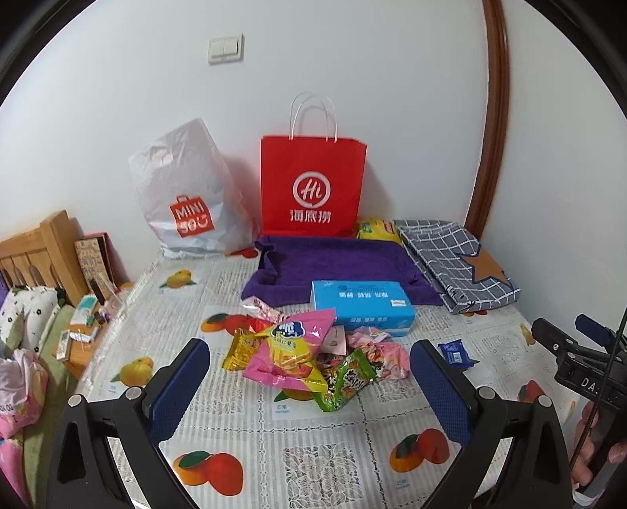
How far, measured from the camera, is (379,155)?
609 mm

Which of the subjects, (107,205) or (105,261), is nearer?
(107,205)

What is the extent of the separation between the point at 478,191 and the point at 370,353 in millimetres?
700

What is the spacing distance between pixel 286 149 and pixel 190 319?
1.253 feet

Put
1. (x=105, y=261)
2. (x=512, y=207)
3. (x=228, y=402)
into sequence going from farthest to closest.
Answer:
1. (x=105, y=261)
2. (x=512, y=207)
3. (x=228, y=402)

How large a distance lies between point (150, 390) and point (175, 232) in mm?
510

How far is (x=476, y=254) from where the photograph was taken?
56.9cm

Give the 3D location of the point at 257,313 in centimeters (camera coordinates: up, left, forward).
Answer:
(-9.5, 9.1, 38.0)

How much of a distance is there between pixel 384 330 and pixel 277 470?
0.25 metres

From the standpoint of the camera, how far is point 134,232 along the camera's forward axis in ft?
2.04

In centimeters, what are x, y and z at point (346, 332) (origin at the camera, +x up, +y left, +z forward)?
(-10.9, -4.6, 32.5)

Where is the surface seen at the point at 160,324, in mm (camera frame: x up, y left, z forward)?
(-115, 261, 342)

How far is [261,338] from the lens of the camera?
11.37 inches

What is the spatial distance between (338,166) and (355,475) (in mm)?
538

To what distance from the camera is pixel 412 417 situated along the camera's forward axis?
235 millimetres

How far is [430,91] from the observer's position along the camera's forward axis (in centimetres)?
51.2

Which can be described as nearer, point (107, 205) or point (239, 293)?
point (239, 293)

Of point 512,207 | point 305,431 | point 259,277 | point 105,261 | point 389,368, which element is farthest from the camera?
point 105,261

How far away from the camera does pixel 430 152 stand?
61.2cm

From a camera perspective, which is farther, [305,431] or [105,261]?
[105,261]

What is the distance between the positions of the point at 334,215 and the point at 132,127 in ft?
2.01

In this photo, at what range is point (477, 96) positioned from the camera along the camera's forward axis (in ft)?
1.68

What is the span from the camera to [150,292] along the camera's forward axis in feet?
1.35
